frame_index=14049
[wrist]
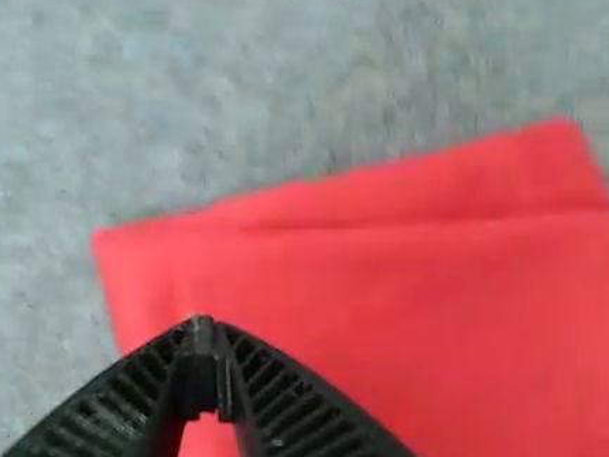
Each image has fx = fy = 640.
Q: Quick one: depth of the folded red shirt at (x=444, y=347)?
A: 20.9 cm
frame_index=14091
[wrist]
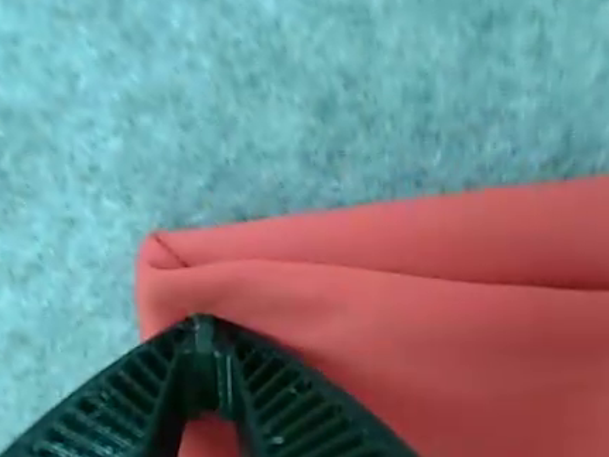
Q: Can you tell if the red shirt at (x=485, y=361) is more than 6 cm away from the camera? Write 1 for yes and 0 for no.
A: 1
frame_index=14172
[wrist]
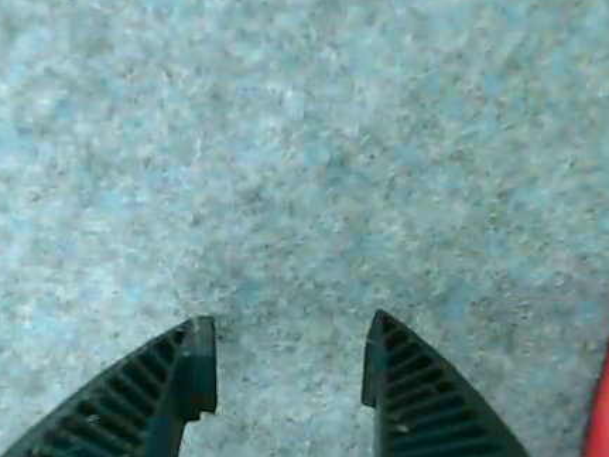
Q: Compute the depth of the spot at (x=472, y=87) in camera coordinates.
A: 12.4 cm
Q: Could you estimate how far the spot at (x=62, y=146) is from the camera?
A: 11.7 cm
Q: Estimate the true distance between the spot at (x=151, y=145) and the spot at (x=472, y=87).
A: 6.1 cm
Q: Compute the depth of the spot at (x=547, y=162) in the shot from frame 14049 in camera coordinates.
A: 22.6 cm
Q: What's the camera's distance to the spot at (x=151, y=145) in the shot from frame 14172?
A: 11.9 cm
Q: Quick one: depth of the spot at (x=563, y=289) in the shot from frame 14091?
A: 12.4 cm
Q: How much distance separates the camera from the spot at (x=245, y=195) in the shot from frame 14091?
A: 11.8 cm
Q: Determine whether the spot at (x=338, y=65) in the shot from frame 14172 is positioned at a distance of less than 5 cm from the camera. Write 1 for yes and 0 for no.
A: 0
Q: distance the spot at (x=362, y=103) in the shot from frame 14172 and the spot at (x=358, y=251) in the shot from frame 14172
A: 2.9 cm
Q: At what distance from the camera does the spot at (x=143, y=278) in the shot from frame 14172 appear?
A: 12.4 cm
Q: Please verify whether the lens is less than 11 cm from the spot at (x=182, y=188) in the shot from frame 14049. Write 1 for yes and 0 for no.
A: 0
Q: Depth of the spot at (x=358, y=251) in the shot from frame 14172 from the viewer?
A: 12.9 cm
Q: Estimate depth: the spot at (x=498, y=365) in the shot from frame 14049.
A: 21.2 cm
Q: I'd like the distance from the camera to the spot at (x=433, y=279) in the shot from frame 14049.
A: 20.9 cm
